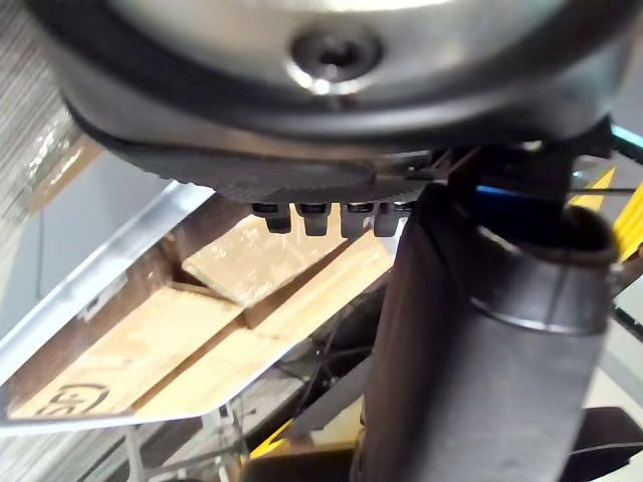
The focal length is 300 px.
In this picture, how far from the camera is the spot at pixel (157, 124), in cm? around 4.8 centimetres
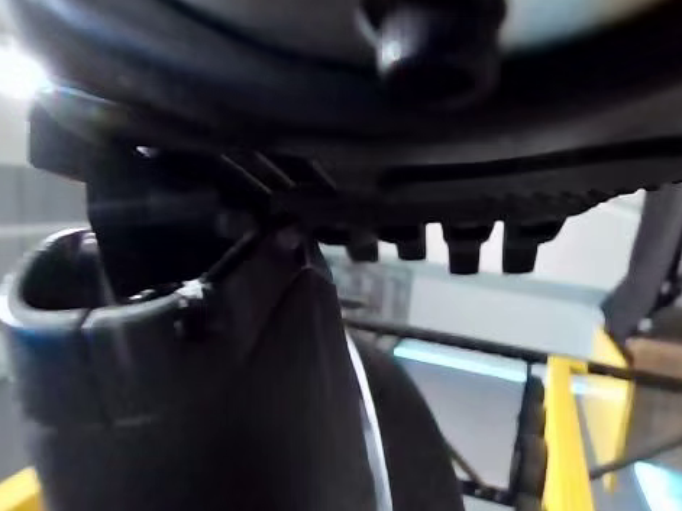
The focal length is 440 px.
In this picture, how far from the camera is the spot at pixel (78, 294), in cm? around 7.5 centimetres
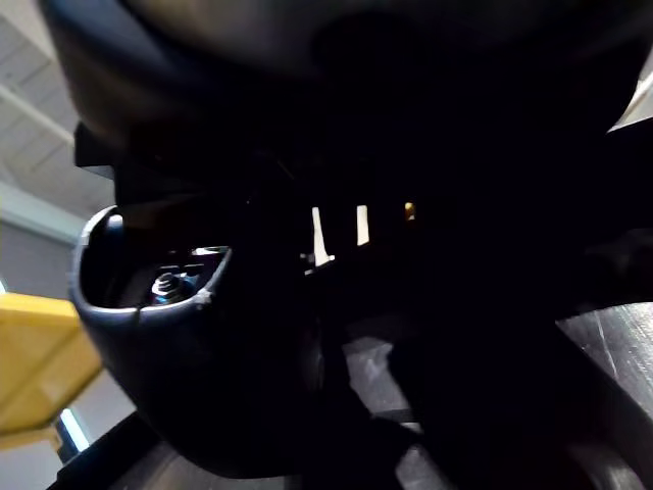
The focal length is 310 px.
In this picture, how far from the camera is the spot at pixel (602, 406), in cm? around 7.3 centimetres
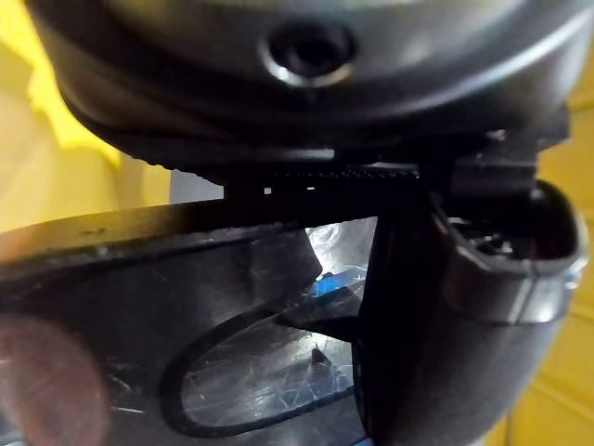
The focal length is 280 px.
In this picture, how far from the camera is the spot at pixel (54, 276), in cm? around 6.5 centimetres
